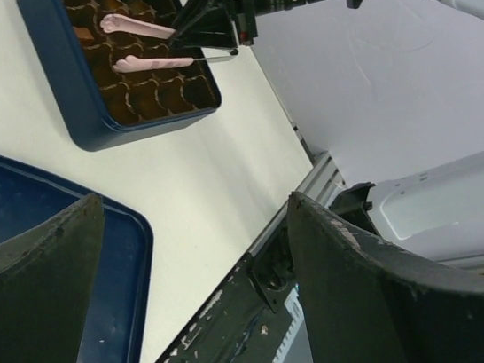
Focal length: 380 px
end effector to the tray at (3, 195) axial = 3.4 inches.
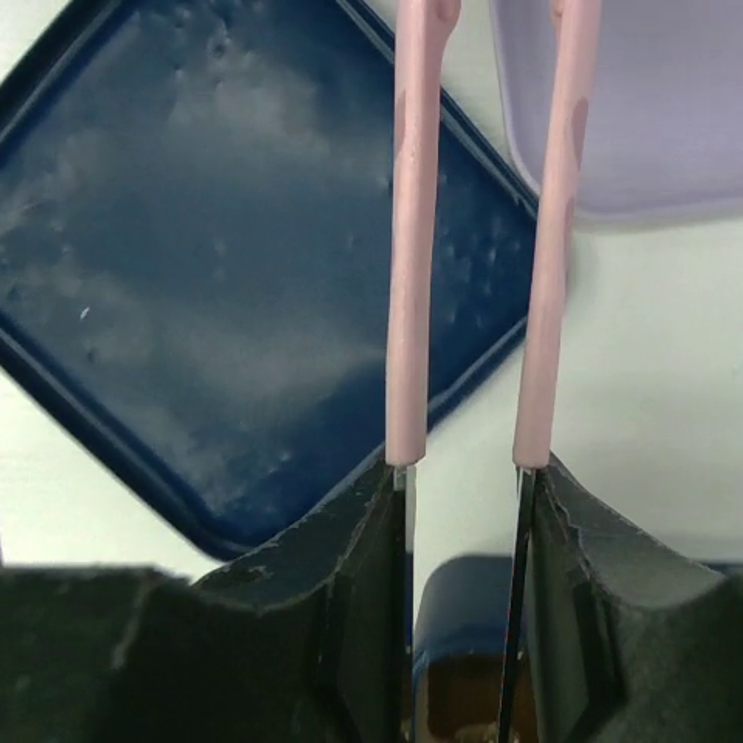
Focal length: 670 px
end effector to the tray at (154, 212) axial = 4.6 inches.
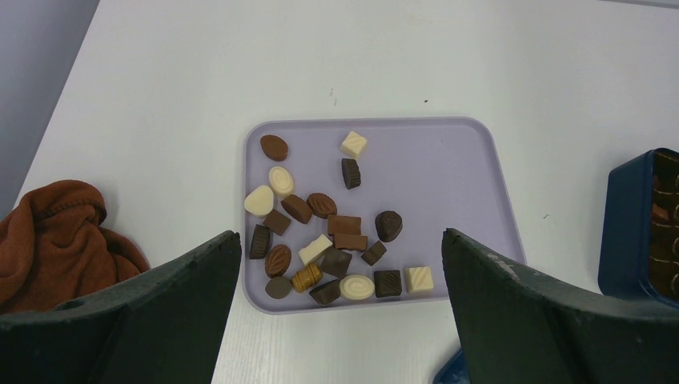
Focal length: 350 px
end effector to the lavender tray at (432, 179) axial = 7.7 inches.
